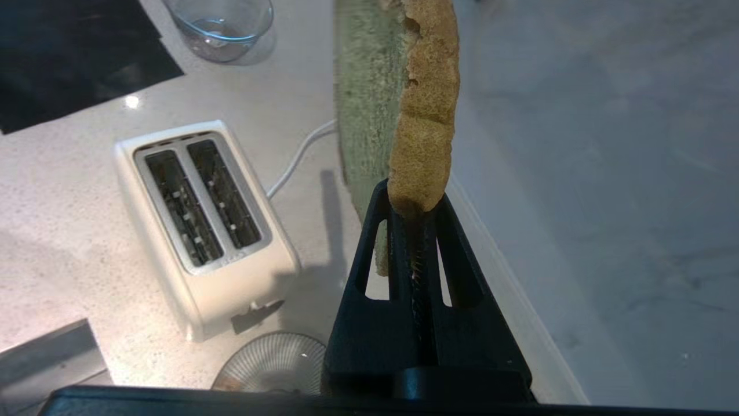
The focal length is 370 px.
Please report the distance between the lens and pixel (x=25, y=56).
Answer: 52.7 centimetres.
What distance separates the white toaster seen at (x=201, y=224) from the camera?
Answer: 38.6 centimetres.
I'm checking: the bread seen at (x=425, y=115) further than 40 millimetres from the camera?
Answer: Yes.
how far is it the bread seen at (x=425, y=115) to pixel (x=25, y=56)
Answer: 69.2 centimetres.
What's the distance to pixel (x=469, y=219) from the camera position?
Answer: 72.6 centimetres.
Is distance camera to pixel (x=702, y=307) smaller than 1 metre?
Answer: Yes.
